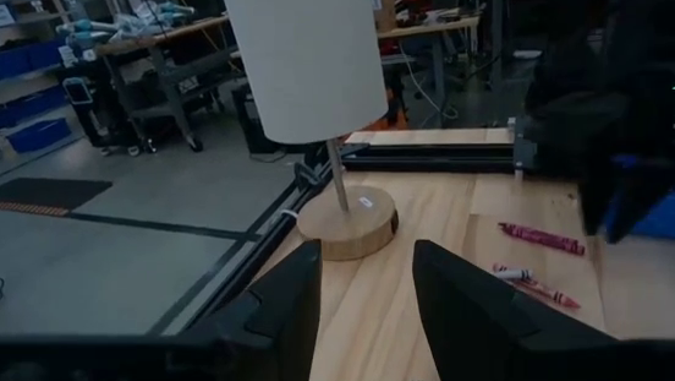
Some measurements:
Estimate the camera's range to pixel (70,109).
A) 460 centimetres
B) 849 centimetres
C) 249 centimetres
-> A)
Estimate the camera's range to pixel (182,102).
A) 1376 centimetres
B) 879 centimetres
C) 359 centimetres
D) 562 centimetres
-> C)
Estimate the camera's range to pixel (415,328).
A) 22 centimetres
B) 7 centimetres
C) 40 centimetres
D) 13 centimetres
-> C)
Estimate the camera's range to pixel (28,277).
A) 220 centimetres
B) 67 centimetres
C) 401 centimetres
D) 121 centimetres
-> A)
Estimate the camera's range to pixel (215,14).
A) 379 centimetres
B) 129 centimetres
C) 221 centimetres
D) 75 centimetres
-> A)
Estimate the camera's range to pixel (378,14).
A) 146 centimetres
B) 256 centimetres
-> B)
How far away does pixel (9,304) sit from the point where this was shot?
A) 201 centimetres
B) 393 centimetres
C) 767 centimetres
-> A)
